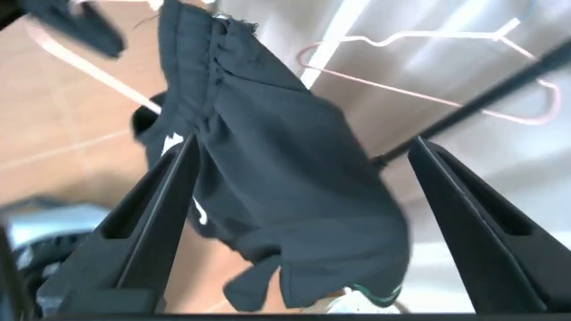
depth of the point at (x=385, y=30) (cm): 70.5
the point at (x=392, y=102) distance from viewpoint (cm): 78.9
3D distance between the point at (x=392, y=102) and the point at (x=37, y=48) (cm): 151.3
